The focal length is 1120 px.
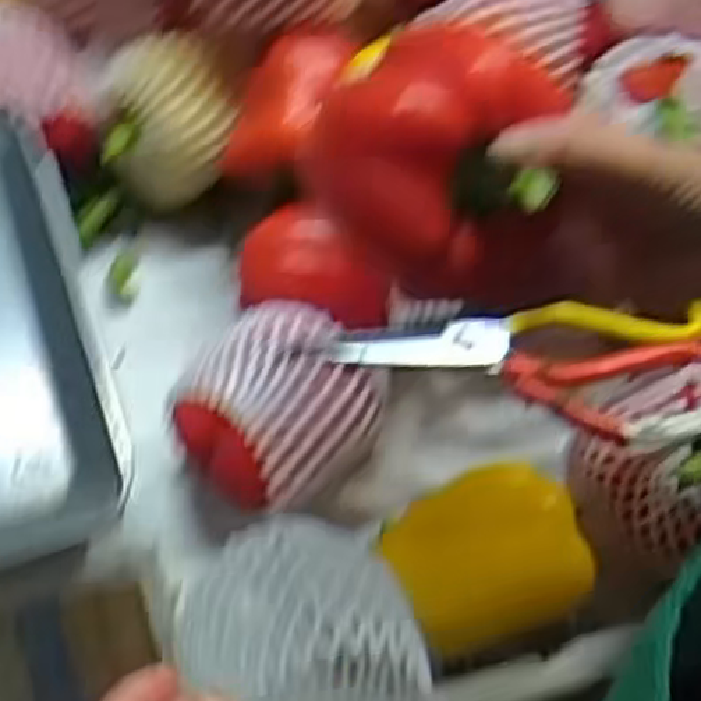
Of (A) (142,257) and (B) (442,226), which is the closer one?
(B) (442,226)

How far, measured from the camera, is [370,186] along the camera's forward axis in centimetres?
39.9

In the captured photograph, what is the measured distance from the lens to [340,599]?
1.499ft

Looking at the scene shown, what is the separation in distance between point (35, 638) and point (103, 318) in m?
0.21

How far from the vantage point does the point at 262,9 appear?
0.60m

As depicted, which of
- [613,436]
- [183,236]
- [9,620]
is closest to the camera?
[9,620]

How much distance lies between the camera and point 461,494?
0.54 meters

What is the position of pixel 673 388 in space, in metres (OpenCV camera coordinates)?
(0.159, 0.019, 0.552)

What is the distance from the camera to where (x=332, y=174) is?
398 millimetres

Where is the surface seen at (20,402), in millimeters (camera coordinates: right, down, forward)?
(-150, 23, 508)

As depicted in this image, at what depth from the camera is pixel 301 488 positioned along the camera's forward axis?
547 mm

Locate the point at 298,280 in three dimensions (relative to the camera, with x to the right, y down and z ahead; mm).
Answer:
(-27, -37, 587)

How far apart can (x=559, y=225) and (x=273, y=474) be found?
19.9 centimetres

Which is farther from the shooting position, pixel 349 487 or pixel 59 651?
pixel 349 487

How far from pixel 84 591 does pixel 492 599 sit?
18.7 centimetres

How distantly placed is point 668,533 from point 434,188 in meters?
0.24

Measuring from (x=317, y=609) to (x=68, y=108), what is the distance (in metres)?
0.33

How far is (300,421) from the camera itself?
543 millimetres

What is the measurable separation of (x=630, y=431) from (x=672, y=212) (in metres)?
0.15

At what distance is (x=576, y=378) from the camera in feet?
1.82

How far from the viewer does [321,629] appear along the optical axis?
1.477ft

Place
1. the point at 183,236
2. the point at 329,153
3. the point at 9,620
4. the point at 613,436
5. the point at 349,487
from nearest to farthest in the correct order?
the point at 329,153
the point at 9,620
the point at 613,436
the point at 349,487
the point at 183,236

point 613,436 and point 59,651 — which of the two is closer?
point 59,651
